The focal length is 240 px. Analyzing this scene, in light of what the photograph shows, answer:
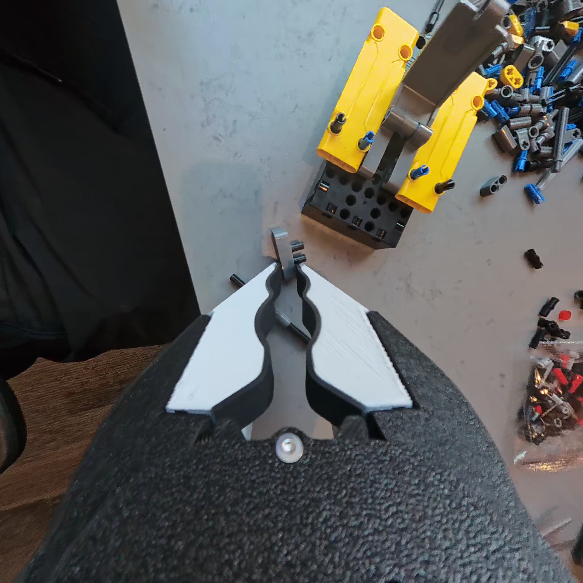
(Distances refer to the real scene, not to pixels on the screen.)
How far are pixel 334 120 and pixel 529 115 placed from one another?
15.3 centimetres

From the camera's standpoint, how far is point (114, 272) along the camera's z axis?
220 mm

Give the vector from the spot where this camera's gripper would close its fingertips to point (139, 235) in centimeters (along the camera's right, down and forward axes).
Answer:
(-14.3, -3.9, 7.9)

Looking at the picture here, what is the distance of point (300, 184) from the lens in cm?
15.3

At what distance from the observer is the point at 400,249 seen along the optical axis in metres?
0.17

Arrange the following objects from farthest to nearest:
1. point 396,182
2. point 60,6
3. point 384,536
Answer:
point 60,6 > point 396,182 > point 384,536

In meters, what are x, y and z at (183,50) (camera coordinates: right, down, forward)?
(-0.059, -0.132, 0.134)

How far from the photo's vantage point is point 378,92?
121 millimetres

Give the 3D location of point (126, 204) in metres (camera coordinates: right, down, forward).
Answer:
(-0.155, -0.082, 0.230)

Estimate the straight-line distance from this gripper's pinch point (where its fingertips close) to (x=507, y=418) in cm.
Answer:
21.7

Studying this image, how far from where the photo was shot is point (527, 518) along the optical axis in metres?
0.05

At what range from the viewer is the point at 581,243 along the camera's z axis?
0.626 ft

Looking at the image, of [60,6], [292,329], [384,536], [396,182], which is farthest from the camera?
[60,6]

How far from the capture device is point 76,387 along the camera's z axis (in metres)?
0.78

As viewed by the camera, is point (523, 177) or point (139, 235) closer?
point (523, 177)

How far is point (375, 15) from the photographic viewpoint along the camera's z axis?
0.15 metres

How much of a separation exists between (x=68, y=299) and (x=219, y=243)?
0.533 feet

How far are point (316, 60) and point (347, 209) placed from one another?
9.4 cm

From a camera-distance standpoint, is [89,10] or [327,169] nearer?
[327,169]

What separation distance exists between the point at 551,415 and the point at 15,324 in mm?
453

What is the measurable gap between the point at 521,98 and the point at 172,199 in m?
0.23

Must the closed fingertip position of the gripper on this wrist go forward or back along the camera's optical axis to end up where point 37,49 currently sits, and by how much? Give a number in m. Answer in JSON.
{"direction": "forward", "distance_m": 0.072}

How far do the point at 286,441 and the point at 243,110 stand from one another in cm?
16.6

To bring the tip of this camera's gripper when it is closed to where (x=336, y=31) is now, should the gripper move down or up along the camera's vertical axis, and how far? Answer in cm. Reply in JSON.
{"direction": "up", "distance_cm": 14.0}

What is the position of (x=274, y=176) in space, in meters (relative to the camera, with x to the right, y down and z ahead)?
(-0.011, -0.070, 0.149)

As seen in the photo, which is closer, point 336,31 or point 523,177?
point 336,31

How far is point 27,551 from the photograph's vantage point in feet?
2.67
